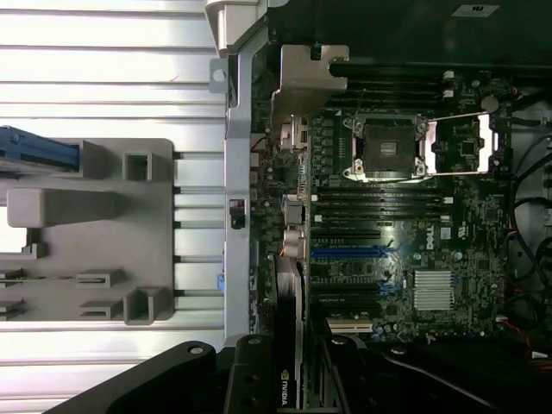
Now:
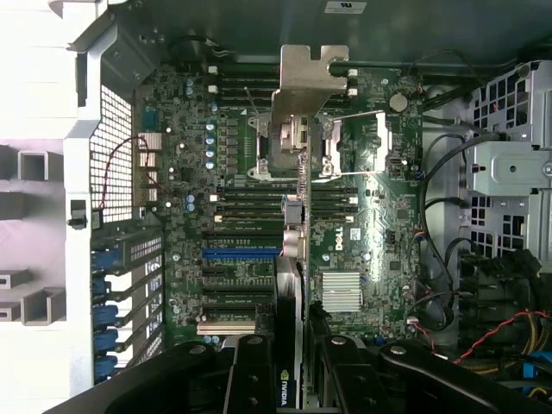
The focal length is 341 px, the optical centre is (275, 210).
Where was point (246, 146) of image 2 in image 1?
[341, 146]
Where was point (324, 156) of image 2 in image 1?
[417, 157]
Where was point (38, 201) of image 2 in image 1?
[129, 201]
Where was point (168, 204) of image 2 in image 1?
[267, 204]
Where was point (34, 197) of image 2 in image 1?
[125, 197]
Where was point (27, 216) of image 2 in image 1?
[118, 217]
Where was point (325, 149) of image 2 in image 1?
[419, 150]
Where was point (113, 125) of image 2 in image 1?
hidden
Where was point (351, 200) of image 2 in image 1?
[444, 200]
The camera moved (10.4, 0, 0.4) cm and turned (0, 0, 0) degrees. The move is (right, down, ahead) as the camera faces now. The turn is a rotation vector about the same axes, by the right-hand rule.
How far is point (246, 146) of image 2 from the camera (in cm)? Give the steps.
In image 1: (341, 146)
Lens distortion: small
Without the rotation = (341, 146) rotated by (0, 0, 0) degrees = (341, 146)
Shift in x = 341 - 246 = 95 px
Pixels from centre = 341 - 275 = 66 px
Depth = (focal length * move right - pixels from centre * move ahead) / shift = (341 * 10.4 - 66 * 0.4) / 95 = (3546.4 - 26.4) / 95 = 3520 / 95 = 37.1 cm
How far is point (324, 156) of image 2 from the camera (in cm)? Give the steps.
In image 1: (417, 157)
Lens distortion: small
Without the rotation = (417, 157) rotated by (0, 0, 0) degrees = (417, 157)
Shift in x = 417 - 324 = 93 px
Pixels from centre = 417 - 275 = 142 px
Depth = (focal length * move right - pixels from centre * move ahead) / shift = (341 * 10.4 - 142 * 0.4) / 93 = (3546.4 - 56.8) / 93 = 3489.6 / 93 = 37.5 cm
